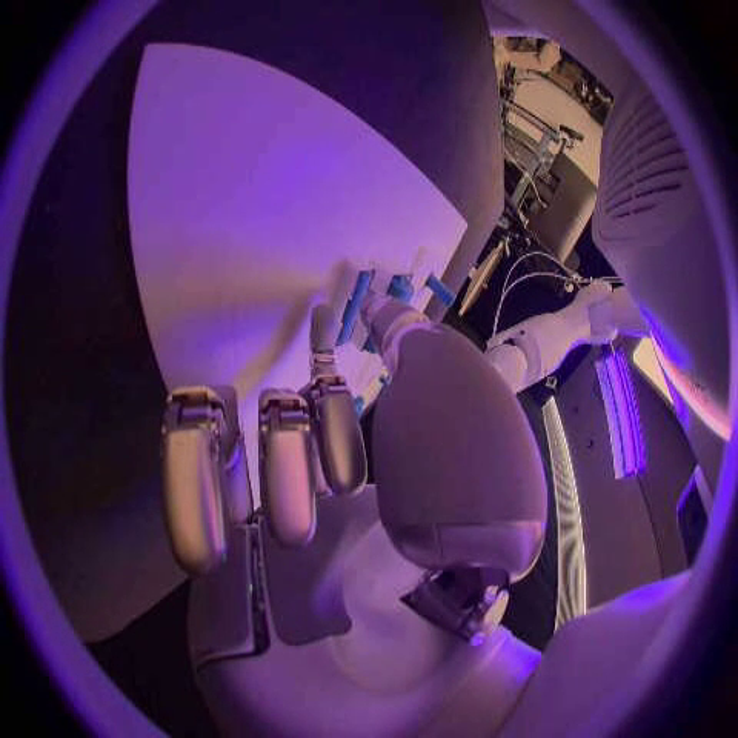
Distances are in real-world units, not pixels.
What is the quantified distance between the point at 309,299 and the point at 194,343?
7.0cm

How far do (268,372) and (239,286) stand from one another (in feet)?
0.201

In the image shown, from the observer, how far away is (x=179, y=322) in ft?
0.213

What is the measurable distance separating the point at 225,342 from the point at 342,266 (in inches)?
3.18

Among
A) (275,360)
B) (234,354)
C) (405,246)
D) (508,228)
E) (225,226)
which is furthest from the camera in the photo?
(508,228)

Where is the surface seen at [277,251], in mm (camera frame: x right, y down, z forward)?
(-41, -44, 87)

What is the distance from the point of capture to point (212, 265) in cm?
6.6

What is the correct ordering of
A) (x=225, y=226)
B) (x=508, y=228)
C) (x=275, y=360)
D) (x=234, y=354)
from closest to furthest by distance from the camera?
(x=225, y=226) < (x=234, y=354) < (x=275, y=360) < (x=508, y=228)

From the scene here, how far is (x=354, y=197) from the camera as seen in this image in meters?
0.102

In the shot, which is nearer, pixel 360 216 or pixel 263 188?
pixel 263 188

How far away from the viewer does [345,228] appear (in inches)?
4.40

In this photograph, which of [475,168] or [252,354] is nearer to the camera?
[252,354]

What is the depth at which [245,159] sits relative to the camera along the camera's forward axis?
0.052 m

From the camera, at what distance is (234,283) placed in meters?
0.079

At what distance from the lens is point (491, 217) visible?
41.3cm

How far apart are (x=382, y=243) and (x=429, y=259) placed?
12.1cm

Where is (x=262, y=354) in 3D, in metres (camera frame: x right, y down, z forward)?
(-0.062, -0.007, 0.118)

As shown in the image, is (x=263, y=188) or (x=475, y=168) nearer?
(x=263, y=188)

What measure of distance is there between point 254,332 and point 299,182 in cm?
6.6

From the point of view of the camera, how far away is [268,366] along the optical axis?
0.425ft

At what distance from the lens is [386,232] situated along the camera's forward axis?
0.475 feet

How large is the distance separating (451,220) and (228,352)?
0.266 m

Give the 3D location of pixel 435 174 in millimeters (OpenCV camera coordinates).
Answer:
(63, -135, 144)
